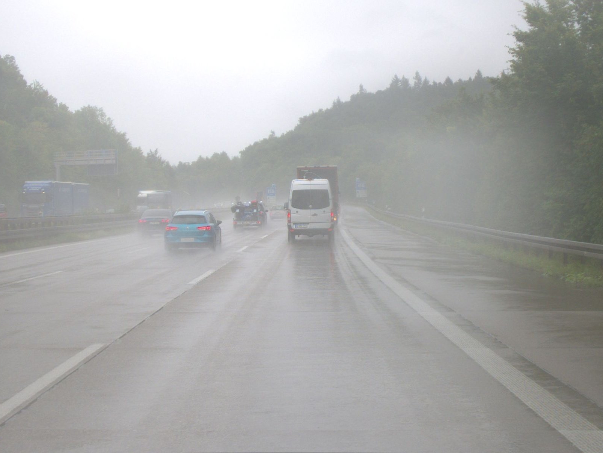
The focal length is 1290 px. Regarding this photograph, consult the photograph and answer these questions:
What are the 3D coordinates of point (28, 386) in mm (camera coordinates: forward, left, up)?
(10426, 2210, -1284)

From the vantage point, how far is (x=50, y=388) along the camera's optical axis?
1042cm

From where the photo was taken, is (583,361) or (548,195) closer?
(583,361)

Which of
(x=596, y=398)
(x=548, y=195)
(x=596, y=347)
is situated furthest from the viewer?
(x=548, y=195)

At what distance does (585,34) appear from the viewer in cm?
4579

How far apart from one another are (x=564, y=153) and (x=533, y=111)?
2.08m

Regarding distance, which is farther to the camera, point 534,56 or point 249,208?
point 249,208

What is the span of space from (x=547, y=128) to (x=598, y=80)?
845 centimetres

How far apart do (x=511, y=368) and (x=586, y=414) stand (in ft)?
8.67

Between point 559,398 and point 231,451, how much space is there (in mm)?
3322

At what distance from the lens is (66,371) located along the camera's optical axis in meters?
11.2

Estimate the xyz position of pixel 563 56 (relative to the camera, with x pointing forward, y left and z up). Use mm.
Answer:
(46652, -9444, 6093)

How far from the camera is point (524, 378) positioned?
1124cm

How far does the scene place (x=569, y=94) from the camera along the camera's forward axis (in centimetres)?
4543

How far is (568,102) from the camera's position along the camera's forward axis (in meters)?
45.6

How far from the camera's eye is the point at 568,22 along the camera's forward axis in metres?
47.9

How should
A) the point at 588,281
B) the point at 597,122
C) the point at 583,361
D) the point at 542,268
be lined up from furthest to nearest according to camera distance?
the point at 597,122 > the point at 542,268 > the point at 588,281 > the point at 583,361

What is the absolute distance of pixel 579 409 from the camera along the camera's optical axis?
31.1ft

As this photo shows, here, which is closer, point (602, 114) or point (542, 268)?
point (542, 268)

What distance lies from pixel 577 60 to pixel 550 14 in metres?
2.44

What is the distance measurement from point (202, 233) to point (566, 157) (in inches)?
621

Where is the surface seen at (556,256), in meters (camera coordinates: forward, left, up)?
(34.16, -6.71, -0.79)

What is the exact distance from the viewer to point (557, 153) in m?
50.5
